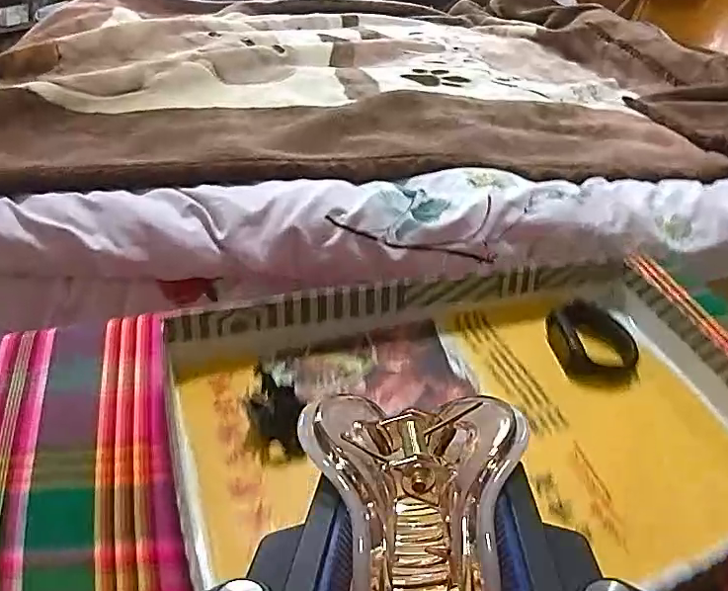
depth of the yellow tray at (x=689, y=478)
(Unit: m)
0.291
Camera distance of the brown blanket at (x=286, y=93), in m?
0.947
I'd like the distance from the camera to pixel (x=499, y=175). (Unit: m)
0.724
Estimate how far from the lens pixel (x=339, y=487) is. (Unit: m)
0.108
Could you check which is nearer to the camera, pixel (x=172, y=137) or pixel (x=364, y=359)?
pixel (x=364, y=359)
depth from camera for pixel (x=173, y=584)
(Unit: m)
0.234
